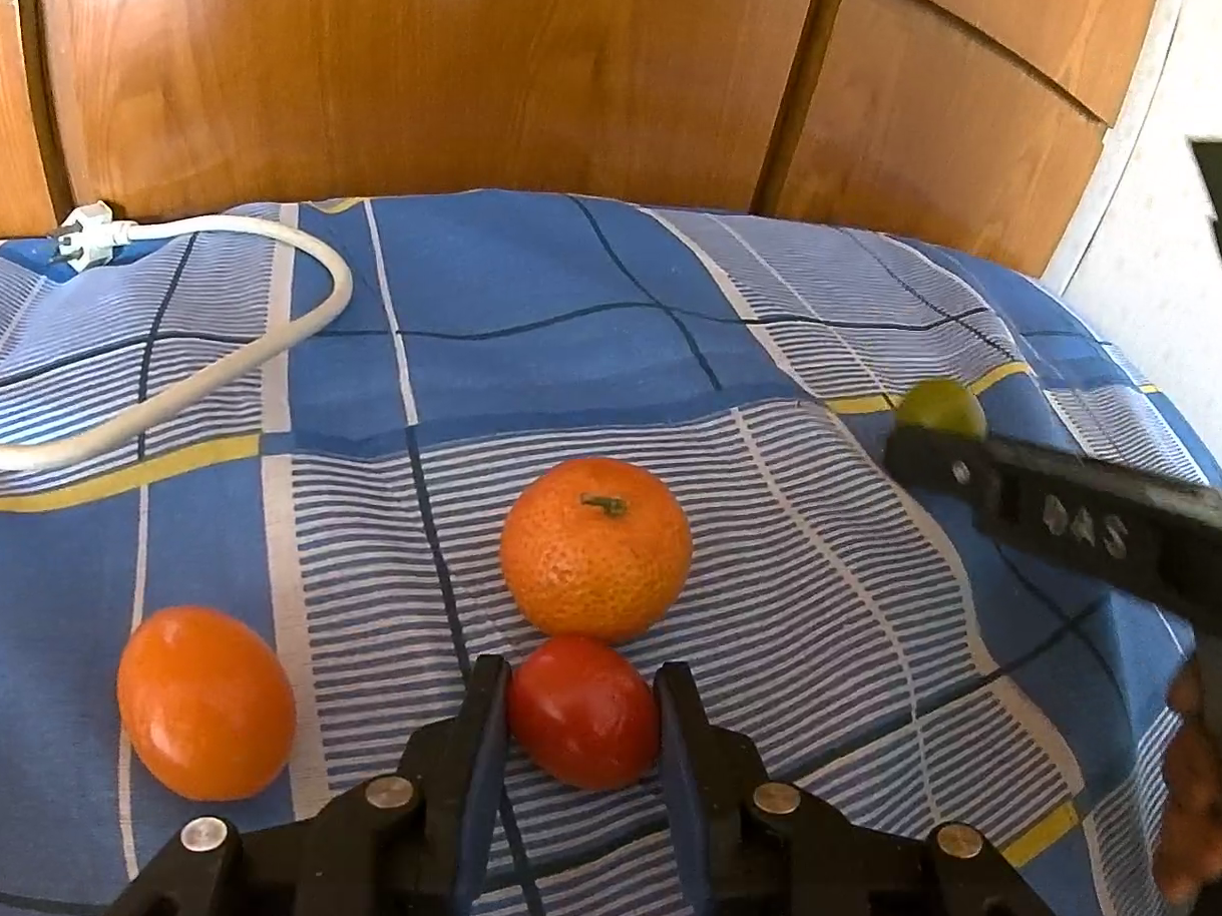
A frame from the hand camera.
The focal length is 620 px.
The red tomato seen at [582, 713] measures 1in across.
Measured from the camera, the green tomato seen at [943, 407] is 7in away.
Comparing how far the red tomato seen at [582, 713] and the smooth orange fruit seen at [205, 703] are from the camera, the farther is the red tomato.
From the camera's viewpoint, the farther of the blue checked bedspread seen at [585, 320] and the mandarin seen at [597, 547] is the blue checked bedspread.
